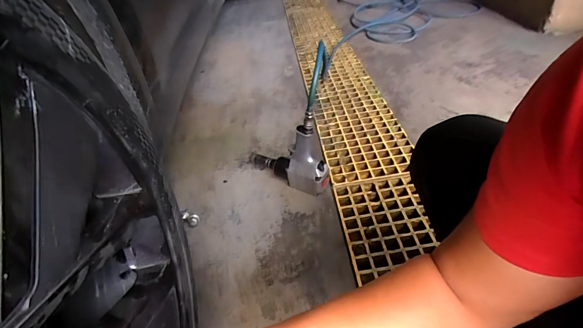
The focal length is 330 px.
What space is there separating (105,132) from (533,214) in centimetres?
41.2

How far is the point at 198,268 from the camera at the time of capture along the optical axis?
0.78 meters

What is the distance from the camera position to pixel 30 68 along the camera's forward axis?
28.0 cm

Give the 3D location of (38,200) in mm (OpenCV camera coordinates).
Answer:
(-212, 30, 280)

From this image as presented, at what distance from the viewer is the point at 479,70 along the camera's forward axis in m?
1.35

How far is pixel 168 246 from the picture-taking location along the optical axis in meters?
0.48

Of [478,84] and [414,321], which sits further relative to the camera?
[478,84]

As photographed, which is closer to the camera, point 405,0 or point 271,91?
point 271,91

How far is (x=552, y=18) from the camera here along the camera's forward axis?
145.7cm

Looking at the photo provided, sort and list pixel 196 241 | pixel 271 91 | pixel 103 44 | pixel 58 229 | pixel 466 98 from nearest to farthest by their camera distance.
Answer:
pixel 58 229, pixel 103 44, pixel 196 241, pixel 466 98, pixel 271 91

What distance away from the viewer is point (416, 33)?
1786 millimetres

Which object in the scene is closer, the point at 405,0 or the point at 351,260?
the point at 351,260

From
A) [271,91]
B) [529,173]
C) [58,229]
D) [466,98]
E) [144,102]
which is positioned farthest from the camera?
[271,91]

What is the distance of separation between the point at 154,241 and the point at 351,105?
98.7 cm

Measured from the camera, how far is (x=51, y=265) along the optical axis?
0.971 ft

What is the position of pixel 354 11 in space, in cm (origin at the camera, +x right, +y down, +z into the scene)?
(44.2, -106.7, 227.1)

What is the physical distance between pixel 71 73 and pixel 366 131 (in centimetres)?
94.2

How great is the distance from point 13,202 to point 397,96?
124.5 cm

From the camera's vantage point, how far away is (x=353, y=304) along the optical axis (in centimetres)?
32.3

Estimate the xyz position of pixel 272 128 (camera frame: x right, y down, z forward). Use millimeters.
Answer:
(-68, -131, 1219)

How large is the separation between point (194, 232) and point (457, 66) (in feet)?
4.15

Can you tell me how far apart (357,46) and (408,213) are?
121.2 centimetres

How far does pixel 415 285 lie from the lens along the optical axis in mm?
329
